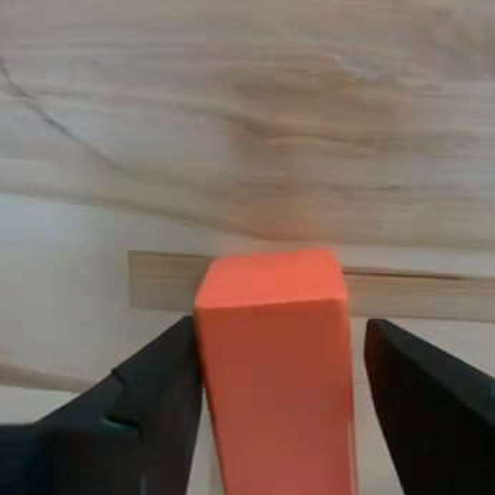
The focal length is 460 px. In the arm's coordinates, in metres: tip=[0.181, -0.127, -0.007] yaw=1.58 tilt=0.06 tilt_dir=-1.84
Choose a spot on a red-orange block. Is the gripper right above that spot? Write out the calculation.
Red-orange block: pixel (272, 318)
Going straight down, the gripper lands at: (297, 340)
Gap right in the image ≈ -0.006 m
Gap up in the image ≈ 0.014 m
Image right, in the arm's axes = (cos(yaw), sin(yaw)) = (cos(1.58), sin(1.58)) = (-0.009, 1.000)
Image up, in the arm's axes = (-sin(yaw), cos(yaw)) = (-1.000, -0.009)
Move = gap right × image right + gap up × image up = -0.006 × (-0.009, 1.000) + 0.014 × (-1.000, -0.009) = (-0.014, -0.006) m
New position = tip + move = (0.181, -0.127) + (-0.014, -0.006) = (0.167, -0.133) m
Distance to move = √((-0.014)² + (-0.006)²) = 0.015 m
Lined up (within 0.02 m)? 0.015 < 0.02, so yes
